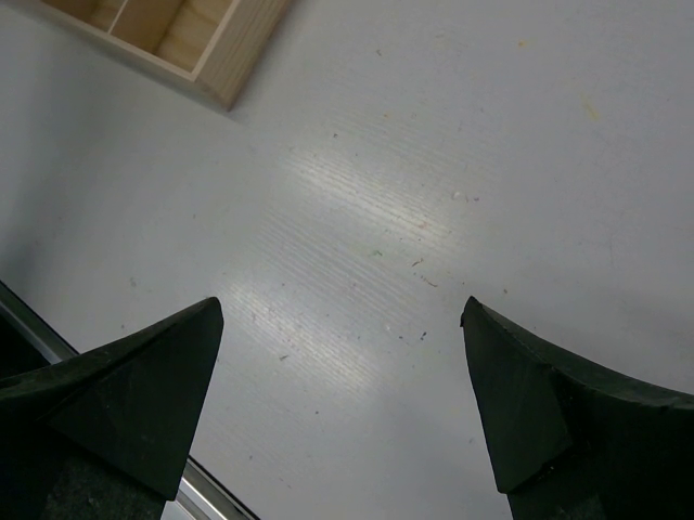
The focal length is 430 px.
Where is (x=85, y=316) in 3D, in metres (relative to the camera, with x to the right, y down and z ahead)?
(-0.251, 0.055, 0.391)

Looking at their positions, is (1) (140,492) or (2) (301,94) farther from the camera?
(2) (301,94)

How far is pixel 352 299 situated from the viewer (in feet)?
1.037

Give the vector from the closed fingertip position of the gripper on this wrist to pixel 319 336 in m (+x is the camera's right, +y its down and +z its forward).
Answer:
(-0.022, 0.040, 0.170)

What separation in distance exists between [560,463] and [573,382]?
0.60 inches

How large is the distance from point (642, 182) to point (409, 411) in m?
0.213

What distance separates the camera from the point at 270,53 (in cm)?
37.2

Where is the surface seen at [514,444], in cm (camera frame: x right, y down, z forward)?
(3.8, 4.4, 10.1)

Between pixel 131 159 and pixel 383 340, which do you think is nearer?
pixel 383 340

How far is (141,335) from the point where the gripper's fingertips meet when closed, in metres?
0.064

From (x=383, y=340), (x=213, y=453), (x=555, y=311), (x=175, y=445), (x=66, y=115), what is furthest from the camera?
(x=66, y=115)

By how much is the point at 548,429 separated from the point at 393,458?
0.761 ft

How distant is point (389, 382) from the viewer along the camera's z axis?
0.299 meters

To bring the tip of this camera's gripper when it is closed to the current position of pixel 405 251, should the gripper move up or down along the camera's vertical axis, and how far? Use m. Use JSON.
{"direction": "up", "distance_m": 0.023}

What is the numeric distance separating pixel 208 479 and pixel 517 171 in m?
0.325

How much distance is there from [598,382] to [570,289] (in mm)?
215

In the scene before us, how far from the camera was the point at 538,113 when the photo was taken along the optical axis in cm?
29.5

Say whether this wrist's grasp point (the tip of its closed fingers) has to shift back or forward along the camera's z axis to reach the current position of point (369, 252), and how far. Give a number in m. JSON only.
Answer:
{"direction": "forward", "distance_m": 0.168}

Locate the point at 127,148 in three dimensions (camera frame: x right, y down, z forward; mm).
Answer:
(-219, -105, 406)

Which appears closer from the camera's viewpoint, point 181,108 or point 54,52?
point 181,108

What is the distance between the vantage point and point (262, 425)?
322mm

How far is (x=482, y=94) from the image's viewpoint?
309 mm

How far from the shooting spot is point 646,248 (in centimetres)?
26.3

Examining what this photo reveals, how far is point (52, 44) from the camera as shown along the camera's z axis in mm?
459

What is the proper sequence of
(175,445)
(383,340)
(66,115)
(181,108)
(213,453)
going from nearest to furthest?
(175,445)
(383,340)
(213,453)
(181,108)
(66,115)

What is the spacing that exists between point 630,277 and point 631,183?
0.200ft

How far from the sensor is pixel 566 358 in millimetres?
94
